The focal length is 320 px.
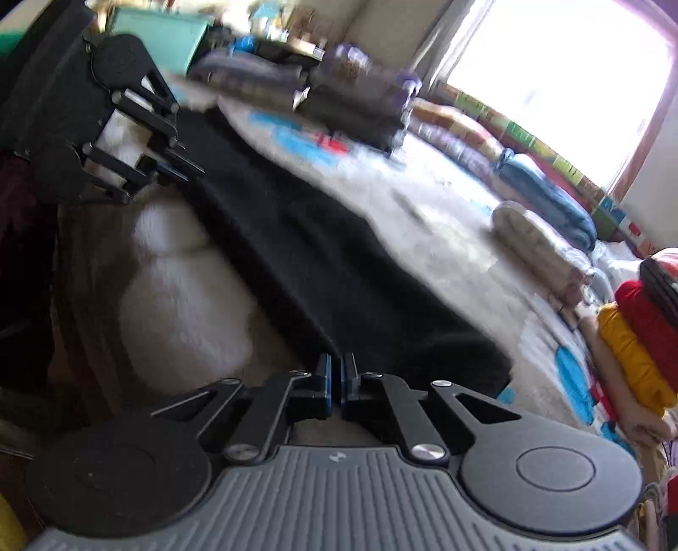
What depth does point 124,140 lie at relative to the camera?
0.25m

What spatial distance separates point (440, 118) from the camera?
4.398ft

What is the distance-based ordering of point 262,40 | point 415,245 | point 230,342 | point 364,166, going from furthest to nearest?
1. point 262,40
2. point 364,166
3. point 415,245
4. point 230,342

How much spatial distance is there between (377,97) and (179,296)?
1.968 ft

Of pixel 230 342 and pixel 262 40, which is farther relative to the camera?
pixel 262 40

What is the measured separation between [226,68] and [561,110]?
70.66 inches

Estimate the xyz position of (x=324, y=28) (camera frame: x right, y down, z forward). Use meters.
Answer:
(-0.080, -1.876, 1.720)

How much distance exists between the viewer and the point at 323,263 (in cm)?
22.2

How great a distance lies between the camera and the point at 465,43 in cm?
139.0

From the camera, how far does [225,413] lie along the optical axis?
0.07m

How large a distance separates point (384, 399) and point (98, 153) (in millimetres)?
215

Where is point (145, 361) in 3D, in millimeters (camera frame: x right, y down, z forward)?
(-89, 35, 127)

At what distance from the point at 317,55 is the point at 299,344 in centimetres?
164.6

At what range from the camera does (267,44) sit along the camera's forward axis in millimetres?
1213

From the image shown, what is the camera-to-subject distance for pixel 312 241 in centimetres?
23.5

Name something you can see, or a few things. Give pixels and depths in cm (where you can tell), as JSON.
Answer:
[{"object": "bright window", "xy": [559, 76]}, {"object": "long black garment", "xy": [305, 250]}, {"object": "beige patterned bed cover", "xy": [445, 237], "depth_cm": 40.3}]

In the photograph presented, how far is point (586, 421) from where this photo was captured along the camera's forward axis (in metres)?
0.22

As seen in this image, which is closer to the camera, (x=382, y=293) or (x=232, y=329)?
(x=232, y=329)
